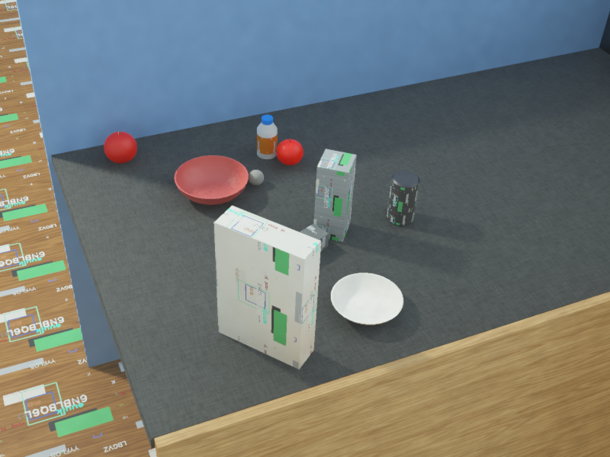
I'd like the distance from the camera to the box at pixel (335, 193). A rough figure will do.
around 1.8 m

Would the bowl at pixel (211, 179) be farther from the viewpoint than the spot at pixel (487, 33)? (yes/no)
no

what depth is the spot at pixel (313, 168) at
A rough figure will do.
around 2.2 m

Work out whether the ball at pixel (255, 177) or the spot at pixel (280, 109) is the more distant one.
the spot at pixel (280, 109)

Camera-wise, the spot at pixel (563, 57) or the spot at pixel (219, 196), which is closer?
the spot at pixel (219, 196)

